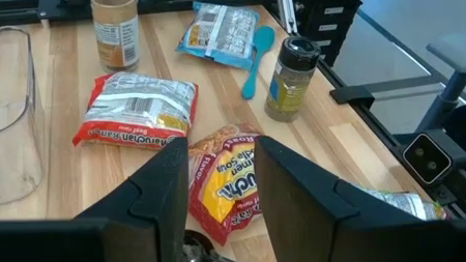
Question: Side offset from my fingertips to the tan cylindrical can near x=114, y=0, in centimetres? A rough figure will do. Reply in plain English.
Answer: To line the gripper up with the tan cylindrical can near x=114, y=0, it needs to move 12 centimetres left.

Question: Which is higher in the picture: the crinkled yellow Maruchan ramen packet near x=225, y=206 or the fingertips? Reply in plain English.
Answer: In the picture, the fingertips appear higher than the crinkled yellow Maruchan ramen packet near x=225, y=206.

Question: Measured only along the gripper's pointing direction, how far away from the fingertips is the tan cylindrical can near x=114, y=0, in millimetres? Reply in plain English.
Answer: In the gripper's forward direction, the gap from the tips to the tan cylindrical can near x=114, y=0 measures 369 millimetres.

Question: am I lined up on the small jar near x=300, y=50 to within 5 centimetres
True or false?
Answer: false

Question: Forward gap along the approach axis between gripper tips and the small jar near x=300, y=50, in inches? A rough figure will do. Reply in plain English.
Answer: Moving straight along its axis, the tool tip reaches the level of the small jar near x=300, y=50 after 11 inches.

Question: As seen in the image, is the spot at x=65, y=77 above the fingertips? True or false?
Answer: True.

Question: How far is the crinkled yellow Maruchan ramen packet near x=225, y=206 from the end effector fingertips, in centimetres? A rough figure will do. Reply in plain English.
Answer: The Euclidean distance from the gripper fingertips to the crinkled yellow Maruchan ramen packet near x=225, y=206 is 20 centimetres.

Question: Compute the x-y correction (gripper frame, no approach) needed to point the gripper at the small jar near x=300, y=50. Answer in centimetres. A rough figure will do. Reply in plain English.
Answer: The in-plane displacement from the gripper axis to the small jar near x=300, y=50 amounts to 11 centimetres right and 3 centimetres down.

